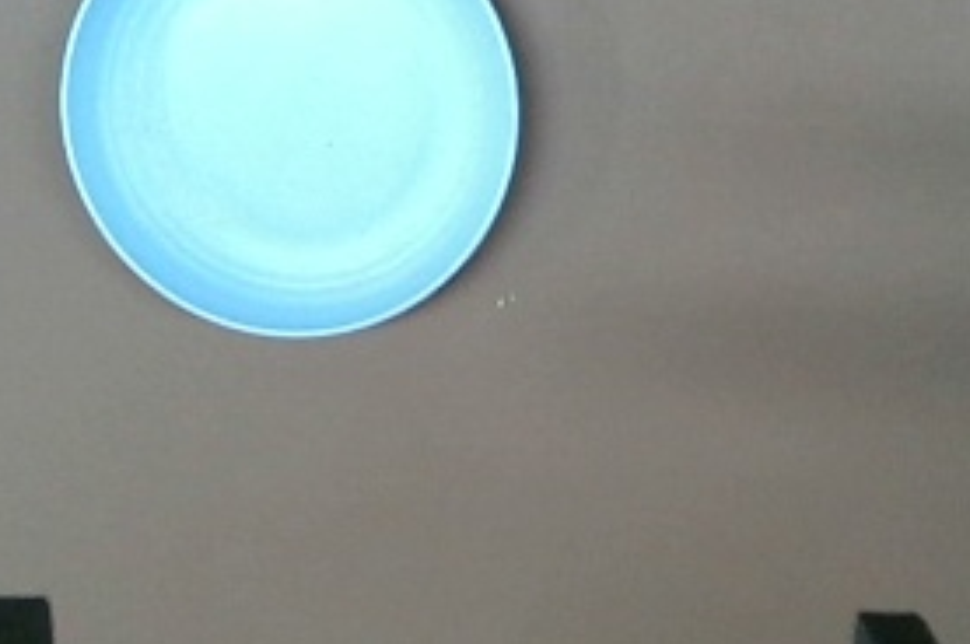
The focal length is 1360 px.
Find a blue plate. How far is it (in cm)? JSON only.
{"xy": [292, 92], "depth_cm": 60.1}
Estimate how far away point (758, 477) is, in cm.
62.6
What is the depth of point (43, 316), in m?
0.631
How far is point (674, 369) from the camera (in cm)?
61.9
